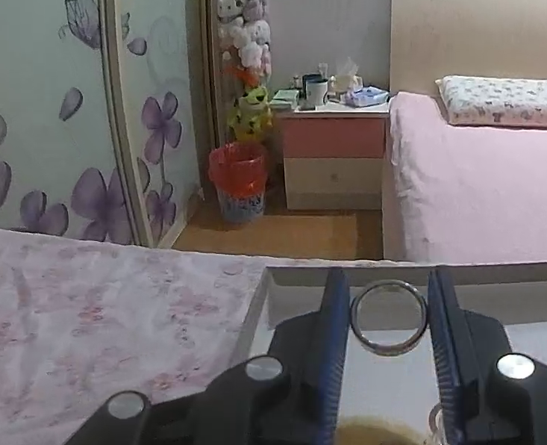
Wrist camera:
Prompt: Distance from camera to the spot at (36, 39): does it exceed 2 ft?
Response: yes

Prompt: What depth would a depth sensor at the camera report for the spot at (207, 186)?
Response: about 7 ft

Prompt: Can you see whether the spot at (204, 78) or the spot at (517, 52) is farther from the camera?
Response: the spot at (204, 78)

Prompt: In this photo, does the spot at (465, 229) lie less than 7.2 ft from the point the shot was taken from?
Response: yes

